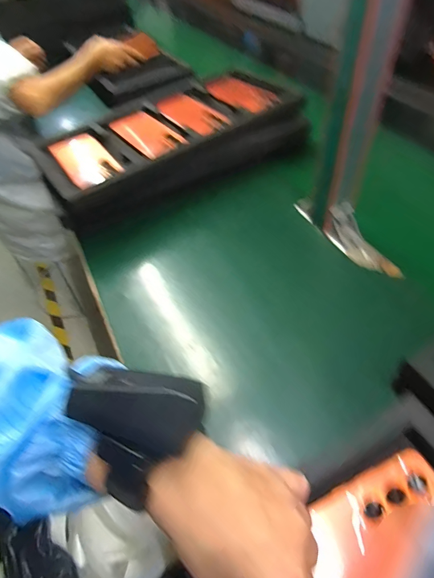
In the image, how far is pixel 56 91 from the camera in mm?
828

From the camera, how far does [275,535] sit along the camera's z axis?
19.7 cm

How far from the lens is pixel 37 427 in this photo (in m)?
0.19

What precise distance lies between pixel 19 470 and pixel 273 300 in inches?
32.88

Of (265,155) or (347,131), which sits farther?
(265,155)

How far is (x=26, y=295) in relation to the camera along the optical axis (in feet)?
5.03

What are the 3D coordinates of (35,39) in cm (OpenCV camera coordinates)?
(-56.0, -76.8, 111.2)

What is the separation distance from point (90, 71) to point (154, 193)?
0.51 meters

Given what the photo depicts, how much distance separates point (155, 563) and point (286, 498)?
0.33m

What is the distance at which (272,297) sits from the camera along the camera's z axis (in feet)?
3.19

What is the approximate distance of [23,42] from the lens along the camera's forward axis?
1063 mm

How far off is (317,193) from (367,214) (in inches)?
24.19

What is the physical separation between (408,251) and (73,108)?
98.3 centimetres

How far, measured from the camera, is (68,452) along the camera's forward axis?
204 millimetres

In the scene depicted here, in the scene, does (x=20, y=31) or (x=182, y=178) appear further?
(x=20, y=31)

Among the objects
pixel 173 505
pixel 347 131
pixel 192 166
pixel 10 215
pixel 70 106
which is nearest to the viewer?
pixel 173 505

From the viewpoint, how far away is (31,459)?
196 millimetres

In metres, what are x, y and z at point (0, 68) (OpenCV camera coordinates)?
(-0.502, -0.511, 0.837)

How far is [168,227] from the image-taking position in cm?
70.2

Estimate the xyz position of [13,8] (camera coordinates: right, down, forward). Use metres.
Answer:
(-0.619, -0.855, 1.102)

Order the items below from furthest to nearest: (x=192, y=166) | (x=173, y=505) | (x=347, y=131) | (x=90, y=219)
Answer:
1. (x=192, y=166)
2. (x=90, y=219)
3. (x=347, y=131)
4. (x=173, y=505)

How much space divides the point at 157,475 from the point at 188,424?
3.2 cm
